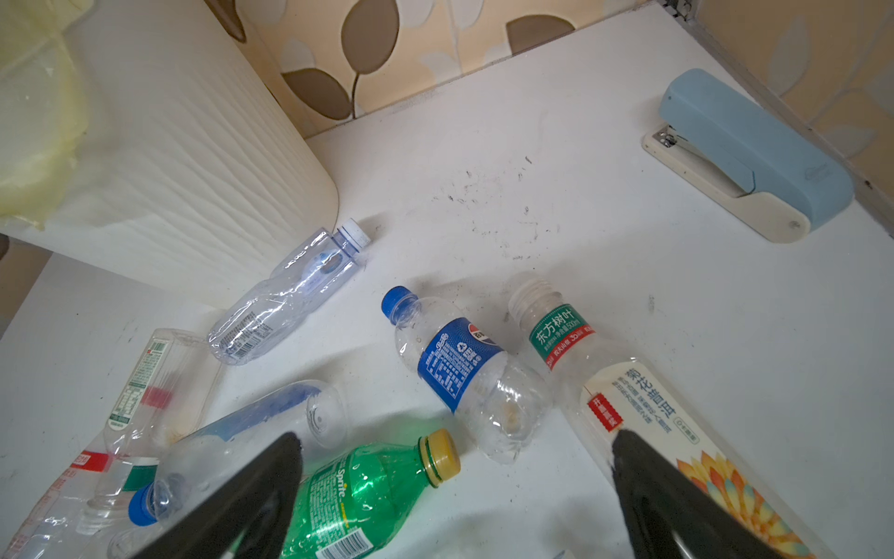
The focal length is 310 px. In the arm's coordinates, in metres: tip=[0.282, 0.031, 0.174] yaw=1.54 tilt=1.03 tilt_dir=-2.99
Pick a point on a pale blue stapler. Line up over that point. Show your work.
Pale blue stapler: at (755, 154)
Spot straight below the gripper: (521, 467)
Gap right in the picture ≈ 0.197 m
Gap up in the picture ≈ 0.187 m
Picture right, in the arm's axes = (cos(yaw), sin(yaw)) = (cos(1.54), sin(1.54)) = (0.031, 1.000)
Picture up, in the arm's axes = (-sin(yaw), cos(yaw)) = (-1.000, 0.031)
Move = gap right × picture right + gap up × picture up = 0.197 × (0.031, 1.000) + 0.187 × (-1.000, 0.031) = (-0.181, 0.203) m
Target = tip + move = (0.282, 0.031) + (-0.181, 0.203) = (0.101, 0.234) m
Distance to move = √((-0.181)² + 0.203²) = 0.272 m
Lined up to begin with (within 0.02 m)? 0.272 ≥ 0.02, so no
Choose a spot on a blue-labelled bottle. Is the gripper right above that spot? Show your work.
Blue-labelled bottle: at (459, 369)
Spot straight below the gripper: (521, 467)
Gap right in the picture ≈ -0.030 m
Gap up in the picture ≈ 0.053 m
Picture right, in the arm's axes = (cos(yaw), sin(yaw)) = (cos(1.54), sin(1.54)) = (0.031, 1.000)
Picture up, in the arm's axes = (-sin(yaw), cos(yaw)) = (-1.000, 0.031)
Move = gap right × picture right + gap up × picture up = -0.030 × (0.031, 1.000) + 0.053 × (-1.000, 0.031) = (-0.054, -0.028) m
Target = tip + move = (0.282, 0.031) + (-0.054, -0.028) = (0.228, 0.003) m
Distance to move = √((-0.054)² + (-0.028)²) = 0.061 m
Lined up (within 0.02 m)? 0.061 ≥ 0.02, so no
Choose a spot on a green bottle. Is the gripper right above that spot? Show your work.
Green bottle: at (369, 487)
Spot straight below the gripper: (521, 467)
Gap right in the picture ≈ -0.095 m
Gap up in the picture ≈ -0.013 m
Picture right, in the arm's axes = (cos(yaw), sin(yaw)) = (cos(1.54), sin(1.54)) = (0.031, 1.000)
Picture up, in the arm's axes = (-sin(yaw), cos(yaw)) = (-1.000, 0.031)
Move = gap right × picture right + gap up × picture up = -0.095 × (0.031, 1.000) + (-0.013) × (-1.000, 0.031) = (0.010, -0.095) m
Target = tip + move = (0.282, 0.031) + (0.010, -0.095) = (0.292, -0.064) m
Distance to move = √(0.010² + (-0.095)²) = 0.096 m
Lined up (within 0.02 m)? 0.096 ≥ 0.02, so no
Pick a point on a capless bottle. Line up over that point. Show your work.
Capless bottle: at (625, 401)
Spot straight below the gripper: (521, 467)
Gap right in the picture ≈ 0.069 m
Gap up in the picture ≈ 0.029 m
Picture right, in the arm's axes = (cos(yaw), sin(yaw)) = (cos(1.54), sin(1.54)) = (0.031, 1.000)
Picture up, in the arm's axes = (-sin(yaw), cos(yaw)) = (-1.000, 0.031)
Move = gap right × picture right + gap up × picture up = 0.069 × (0.031, 1.000) + 0.029 × (-1.000, 0.031) = (-0.027, 0.070) m
Target = tip + move = (0.282, 0.031) + (-0.027, 0.070) = (0.255, 0.101) m
Distance to move = √((-0.027)² + 0.070²) = 0.075 m
Lined up to begin with (within 0.02 m)? 0.075 ≥ 0.02, so no
